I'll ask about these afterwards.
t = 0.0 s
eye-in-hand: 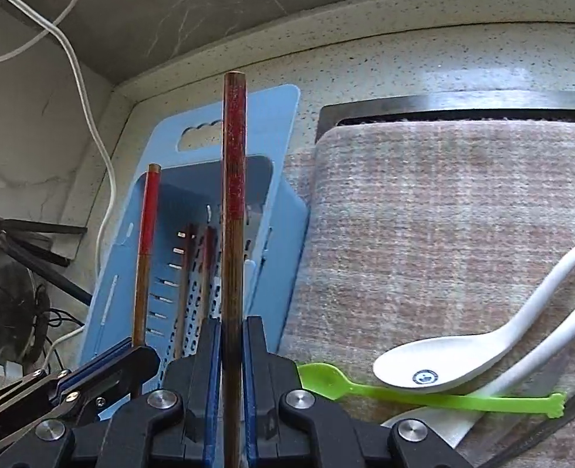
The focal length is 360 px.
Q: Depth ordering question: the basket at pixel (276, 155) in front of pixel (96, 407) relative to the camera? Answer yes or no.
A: no
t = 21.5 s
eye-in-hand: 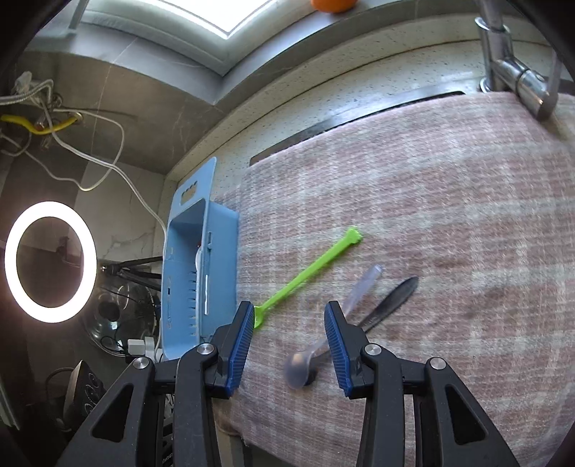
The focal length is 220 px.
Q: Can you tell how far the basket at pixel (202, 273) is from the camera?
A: around 0.252 meters
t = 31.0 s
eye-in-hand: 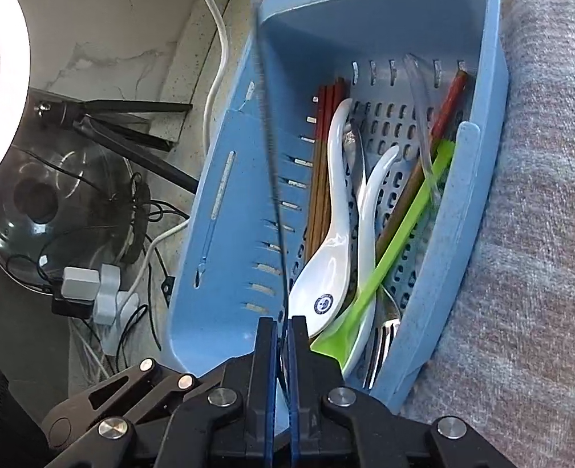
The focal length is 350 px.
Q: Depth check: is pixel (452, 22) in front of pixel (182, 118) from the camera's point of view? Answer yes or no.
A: yes
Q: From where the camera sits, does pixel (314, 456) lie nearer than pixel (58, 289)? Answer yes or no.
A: yes
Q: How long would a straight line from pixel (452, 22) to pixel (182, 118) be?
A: around 0.379 meters
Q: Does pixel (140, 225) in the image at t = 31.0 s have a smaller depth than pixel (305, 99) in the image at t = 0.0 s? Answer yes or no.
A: no
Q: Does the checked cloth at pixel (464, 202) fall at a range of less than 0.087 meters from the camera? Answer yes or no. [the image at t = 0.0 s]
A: no
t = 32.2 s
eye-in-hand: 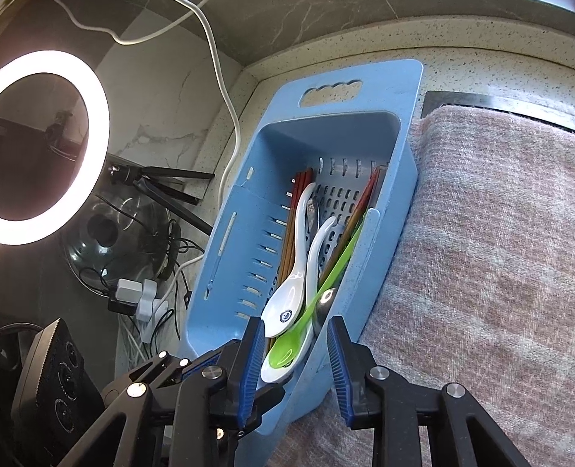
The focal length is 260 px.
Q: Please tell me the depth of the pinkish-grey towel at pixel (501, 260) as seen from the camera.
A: around 0.122 meters
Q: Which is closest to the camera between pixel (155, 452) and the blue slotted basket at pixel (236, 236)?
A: pixel (155, 452)
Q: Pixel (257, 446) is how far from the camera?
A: around 0.146 meters
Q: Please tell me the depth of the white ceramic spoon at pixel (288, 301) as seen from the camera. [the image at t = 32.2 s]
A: around 0.246 meters
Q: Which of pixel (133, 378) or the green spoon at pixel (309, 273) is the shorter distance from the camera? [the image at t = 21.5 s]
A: pixel (133, 378)
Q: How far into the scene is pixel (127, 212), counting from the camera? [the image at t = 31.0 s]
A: around 0.507 meters
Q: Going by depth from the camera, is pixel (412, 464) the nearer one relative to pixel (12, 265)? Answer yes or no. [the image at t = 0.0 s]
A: yes
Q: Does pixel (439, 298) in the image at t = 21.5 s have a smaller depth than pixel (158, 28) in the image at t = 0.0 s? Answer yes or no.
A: yes
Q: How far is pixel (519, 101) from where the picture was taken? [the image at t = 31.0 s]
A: around 0.142 meters
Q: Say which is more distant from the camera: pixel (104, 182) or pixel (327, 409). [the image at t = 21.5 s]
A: pixel (104, 182)
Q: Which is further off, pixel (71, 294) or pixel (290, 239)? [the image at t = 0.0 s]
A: pixel (71, 294)
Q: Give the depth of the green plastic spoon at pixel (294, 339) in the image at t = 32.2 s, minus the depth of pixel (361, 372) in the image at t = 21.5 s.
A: 0.153 meters
